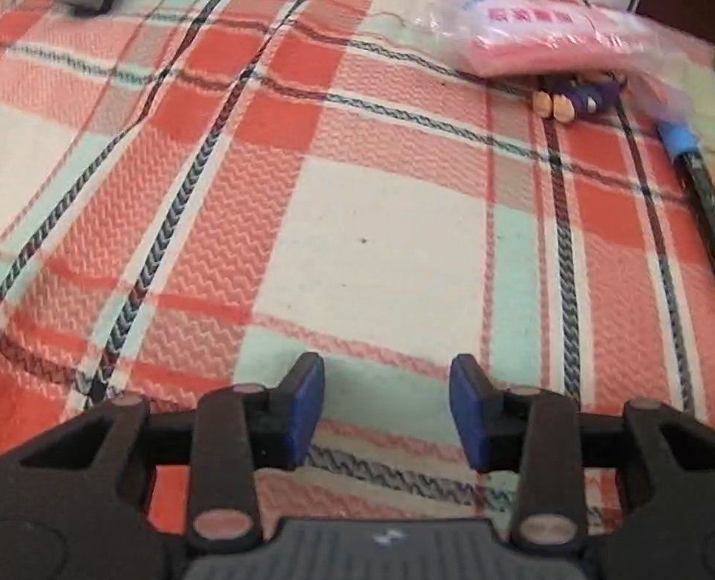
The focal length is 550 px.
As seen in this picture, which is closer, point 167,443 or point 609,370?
point 167,443

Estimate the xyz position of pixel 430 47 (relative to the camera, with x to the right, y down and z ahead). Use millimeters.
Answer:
(39, -131, 278)

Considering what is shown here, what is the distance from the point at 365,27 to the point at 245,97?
0.092 m

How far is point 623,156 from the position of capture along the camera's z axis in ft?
0.813

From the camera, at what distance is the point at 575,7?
8.56 inches

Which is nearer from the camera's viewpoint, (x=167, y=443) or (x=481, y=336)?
(x=167, y=443)

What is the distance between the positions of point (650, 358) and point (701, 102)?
214 mm

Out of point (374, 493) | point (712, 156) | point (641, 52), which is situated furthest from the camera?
point (712, 156)

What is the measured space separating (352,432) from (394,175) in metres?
0.108

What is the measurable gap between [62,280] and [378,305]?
11.0cm

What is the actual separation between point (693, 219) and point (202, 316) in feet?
0.726

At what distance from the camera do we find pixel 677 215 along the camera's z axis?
0.228 metres

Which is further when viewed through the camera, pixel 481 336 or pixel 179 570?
pixel 481 336

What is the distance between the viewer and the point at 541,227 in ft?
0.696

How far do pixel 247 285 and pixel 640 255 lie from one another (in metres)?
0.159

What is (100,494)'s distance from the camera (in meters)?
0.066

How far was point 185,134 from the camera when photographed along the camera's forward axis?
22.0 cm

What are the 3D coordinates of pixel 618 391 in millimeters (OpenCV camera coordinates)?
(90, 37, 175)

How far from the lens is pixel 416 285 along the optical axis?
190 millimetres

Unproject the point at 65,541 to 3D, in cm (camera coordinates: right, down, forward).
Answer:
(-3.6, 3.2, 5.7)

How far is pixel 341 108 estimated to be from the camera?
23.7 cm

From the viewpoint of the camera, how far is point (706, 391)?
0.177m

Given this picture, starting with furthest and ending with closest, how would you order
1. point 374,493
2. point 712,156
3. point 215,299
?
point 712,156 → point 215,299 → point 374,493
